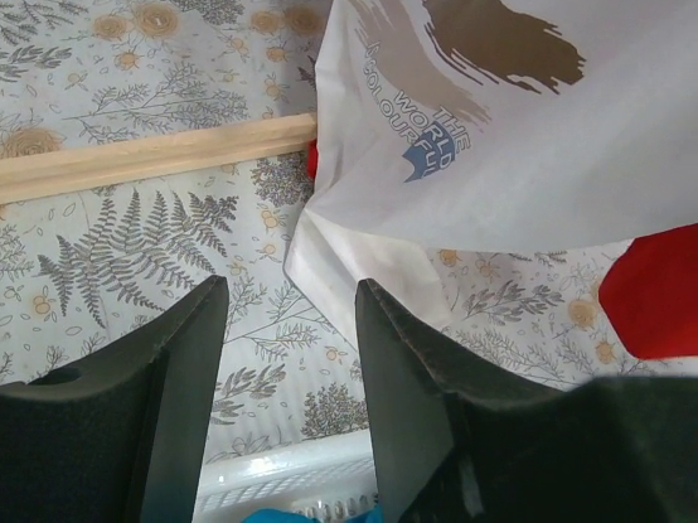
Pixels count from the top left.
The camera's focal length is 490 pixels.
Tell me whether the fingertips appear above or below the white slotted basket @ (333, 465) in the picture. The fingertips appear above the white slotted basket @ (333, 465) in the picture.
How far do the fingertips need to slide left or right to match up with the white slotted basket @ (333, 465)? Close to 0.023 metres right.
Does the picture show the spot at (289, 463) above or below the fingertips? In the picture, the spot at (289, 463) is below the fingertips.
